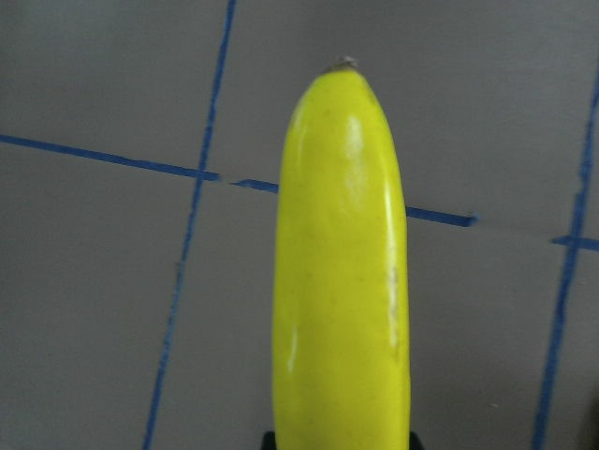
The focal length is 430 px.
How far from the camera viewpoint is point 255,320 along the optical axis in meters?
0.48

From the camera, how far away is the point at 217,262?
0.50 m

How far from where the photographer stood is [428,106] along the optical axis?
44.8 cm

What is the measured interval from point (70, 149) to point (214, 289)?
27.7cm

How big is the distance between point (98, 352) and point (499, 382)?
457mm

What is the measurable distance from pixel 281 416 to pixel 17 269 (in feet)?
1.94

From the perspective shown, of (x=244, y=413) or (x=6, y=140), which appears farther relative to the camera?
(x=6, y=140)

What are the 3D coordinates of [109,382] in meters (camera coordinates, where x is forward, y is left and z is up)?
(0.530, 0.234, -0.194)

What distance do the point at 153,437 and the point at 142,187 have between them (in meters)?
0.30

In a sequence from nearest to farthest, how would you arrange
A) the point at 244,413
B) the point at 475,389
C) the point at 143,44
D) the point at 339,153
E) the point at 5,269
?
1. the point at 339,153
2. the point at 475,389
3. the point at 244,413
4. the point at 143,44
5. the point at 5,269

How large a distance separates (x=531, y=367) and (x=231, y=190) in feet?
1.17

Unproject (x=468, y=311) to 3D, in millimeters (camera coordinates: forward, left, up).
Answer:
(424, -164, -86)

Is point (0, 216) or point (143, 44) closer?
point (143, 44)

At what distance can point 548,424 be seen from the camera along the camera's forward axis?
0.40 metres

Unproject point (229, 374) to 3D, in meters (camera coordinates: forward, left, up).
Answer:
(0.487, 0.080, -0.170)

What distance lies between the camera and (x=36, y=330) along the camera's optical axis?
0.57 metres

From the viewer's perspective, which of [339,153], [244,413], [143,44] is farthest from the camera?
[143,44]

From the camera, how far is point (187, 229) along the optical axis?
514mm

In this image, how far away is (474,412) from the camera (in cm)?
41.6

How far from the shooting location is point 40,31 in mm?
597

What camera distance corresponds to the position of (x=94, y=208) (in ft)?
1.81

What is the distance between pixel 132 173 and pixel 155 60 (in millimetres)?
145

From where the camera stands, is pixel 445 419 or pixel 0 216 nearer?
pixel 445 419
